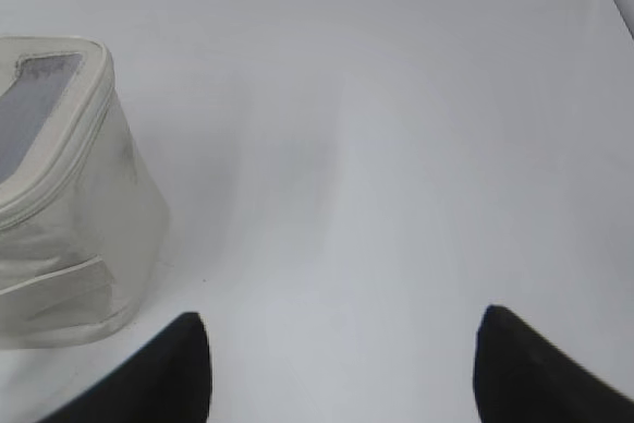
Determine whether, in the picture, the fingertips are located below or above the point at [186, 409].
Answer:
above
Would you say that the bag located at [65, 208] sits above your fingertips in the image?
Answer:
yes
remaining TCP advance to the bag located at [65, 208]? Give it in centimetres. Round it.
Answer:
16 centimetres
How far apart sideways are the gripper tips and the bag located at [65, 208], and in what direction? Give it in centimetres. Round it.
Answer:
14 centimetres left
